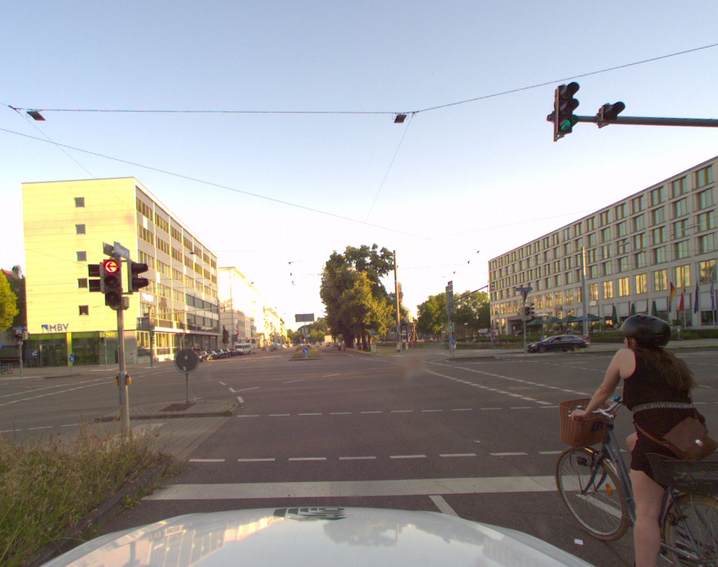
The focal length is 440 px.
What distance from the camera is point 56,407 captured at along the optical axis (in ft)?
39.5

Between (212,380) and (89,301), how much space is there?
1609 inches

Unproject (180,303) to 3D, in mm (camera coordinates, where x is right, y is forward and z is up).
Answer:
(-29410, 68628, -3088)

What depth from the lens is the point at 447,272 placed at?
2742cm

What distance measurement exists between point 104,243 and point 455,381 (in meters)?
12.5

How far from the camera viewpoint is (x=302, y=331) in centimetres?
4566

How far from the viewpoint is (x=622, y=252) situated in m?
81.5

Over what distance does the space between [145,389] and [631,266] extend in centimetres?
8192

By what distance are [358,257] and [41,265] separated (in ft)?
141

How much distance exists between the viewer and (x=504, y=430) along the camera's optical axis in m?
7.60

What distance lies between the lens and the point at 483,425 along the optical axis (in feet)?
26.5

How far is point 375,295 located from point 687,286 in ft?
125

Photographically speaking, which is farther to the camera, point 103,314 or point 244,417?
point 103,314

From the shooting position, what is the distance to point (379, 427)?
784 cm

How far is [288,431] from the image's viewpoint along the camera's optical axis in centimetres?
762

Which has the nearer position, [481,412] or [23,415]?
[481,412]

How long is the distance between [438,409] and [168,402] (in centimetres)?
716

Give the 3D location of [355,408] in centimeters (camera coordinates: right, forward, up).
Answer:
(-12, 1023, -297)

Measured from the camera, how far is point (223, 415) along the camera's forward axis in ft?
30.1

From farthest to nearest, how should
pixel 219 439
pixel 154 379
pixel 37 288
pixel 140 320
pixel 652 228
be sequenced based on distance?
pixel 652 228, pixel 37 288, pixel 140 320, pixel 154 379, pixel 219 439

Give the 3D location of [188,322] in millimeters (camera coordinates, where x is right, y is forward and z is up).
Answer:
(-29762, 72277, -6482)

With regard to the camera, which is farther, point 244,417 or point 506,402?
point 506,402

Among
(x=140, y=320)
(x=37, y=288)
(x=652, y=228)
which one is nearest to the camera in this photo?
(x=140, y=320)
